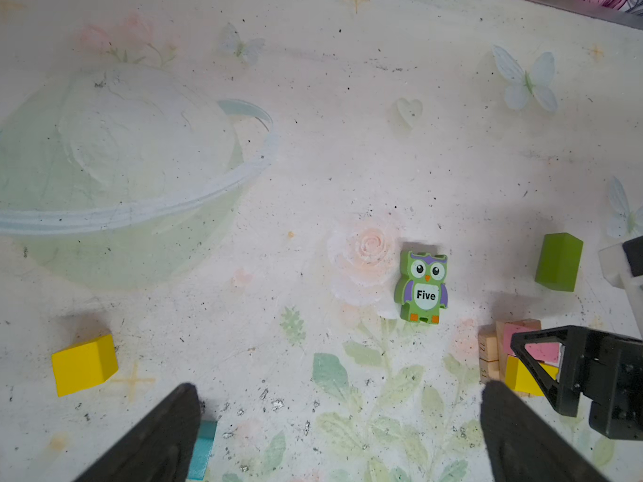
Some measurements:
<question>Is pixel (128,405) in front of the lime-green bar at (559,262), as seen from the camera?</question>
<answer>Yes</answer>
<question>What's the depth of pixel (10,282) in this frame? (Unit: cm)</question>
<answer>27.7 cm</answer>
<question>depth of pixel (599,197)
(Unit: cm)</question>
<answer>41.3 cm</answer>
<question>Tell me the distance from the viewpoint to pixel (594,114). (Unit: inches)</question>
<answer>16.6 in</answer>
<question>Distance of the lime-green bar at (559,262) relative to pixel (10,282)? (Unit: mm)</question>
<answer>539 mm</answer>
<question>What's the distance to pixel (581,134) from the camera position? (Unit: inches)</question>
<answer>16.3 in</answer>
